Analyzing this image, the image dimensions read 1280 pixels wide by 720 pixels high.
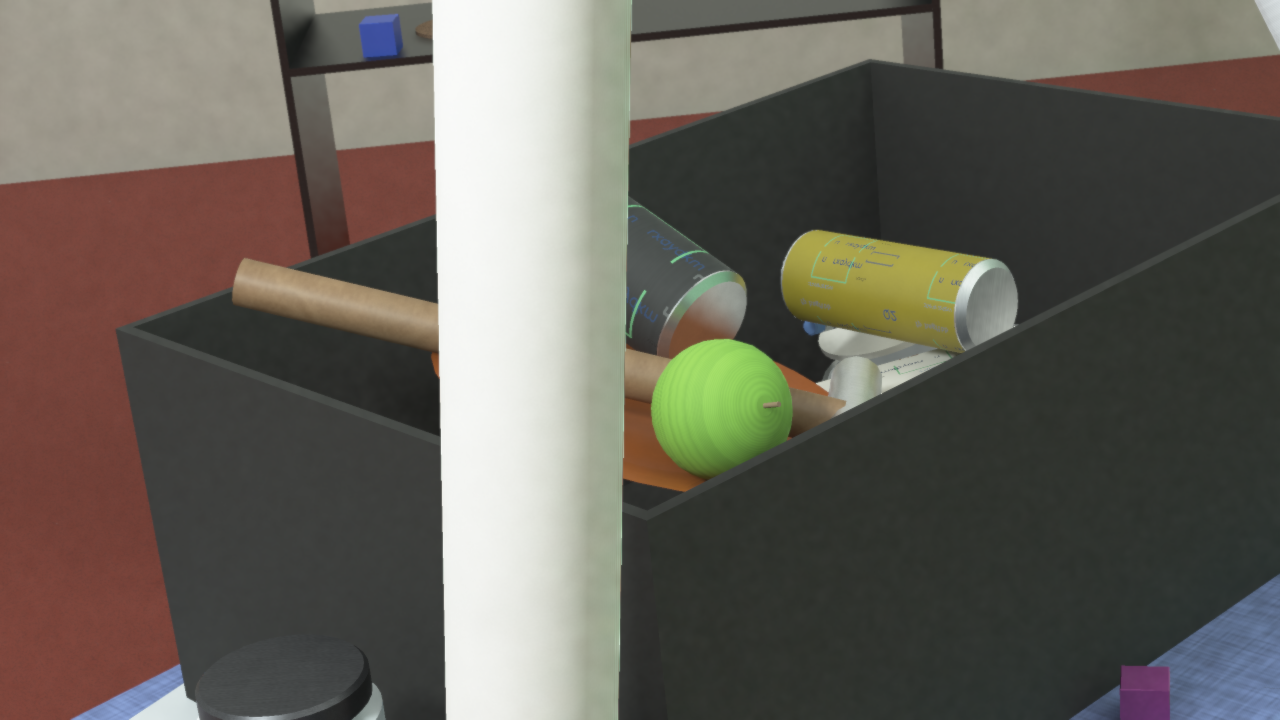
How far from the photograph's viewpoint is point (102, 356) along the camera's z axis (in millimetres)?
3583

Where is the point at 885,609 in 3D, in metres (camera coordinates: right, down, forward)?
(0.111, 0.113, 1.020)

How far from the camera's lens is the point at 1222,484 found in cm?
120.4

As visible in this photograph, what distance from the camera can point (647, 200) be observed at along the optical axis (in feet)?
4.66

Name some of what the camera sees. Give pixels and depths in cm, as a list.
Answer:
- can (898, 290): 122.7 cm

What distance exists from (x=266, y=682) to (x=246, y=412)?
0.17 m

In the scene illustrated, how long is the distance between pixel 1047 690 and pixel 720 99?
3.53 metres

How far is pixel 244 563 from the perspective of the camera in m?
1.16

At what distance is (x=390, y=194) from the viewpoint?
168.00 inches

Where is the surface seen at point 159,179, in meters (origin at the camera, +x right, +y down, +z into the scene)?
(-0.961, -0.361, 4.521)

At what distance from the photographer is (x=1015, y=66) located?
4.58 metres

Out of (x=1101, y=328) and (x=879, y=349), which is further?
(x=879, y=349)

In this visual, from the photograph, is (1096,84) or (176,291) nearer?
(176,291)

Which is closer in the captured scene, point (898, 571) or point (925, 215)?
point (898, 571)

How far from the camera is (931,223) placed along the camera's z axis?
5.076 feet

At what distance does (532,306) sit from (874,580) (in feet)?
1.04

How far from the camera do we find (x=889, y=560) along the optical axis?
101.4 centimetres

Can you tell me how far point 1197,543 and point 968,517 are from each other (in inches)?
8.19
